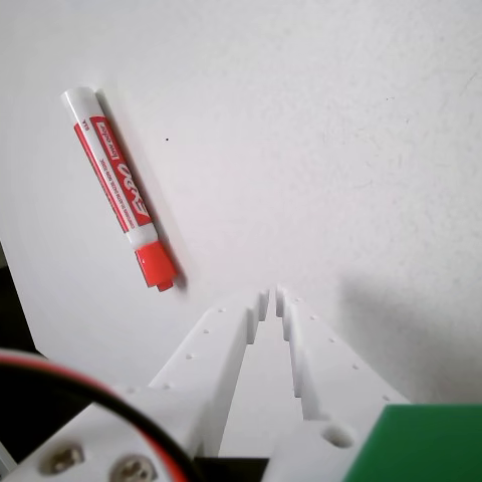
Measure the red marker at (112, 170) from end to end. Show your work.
Physical span ≈ 12.1 cm
Edge pixels: (74, 88), (167, 289)
Span in pixels = √((167 − 74)² + (289 − 88)²) = 221 px
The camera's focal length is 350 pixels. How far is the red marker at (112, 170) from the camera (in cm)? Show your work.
Depth = focal length × physical span / span in pixels = 350 × 12.1 / 221 = 19.2 cm
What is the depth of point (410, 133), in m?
0.106
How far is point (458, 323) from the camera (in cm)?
11.6
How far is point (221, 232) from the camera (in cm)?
17.6
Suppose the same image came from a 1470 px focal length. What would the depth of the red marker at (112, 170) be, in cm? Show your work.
Depth = focal length × physical span / span in pixels = 1470 × 12.1 / 221 = 80.5 cm
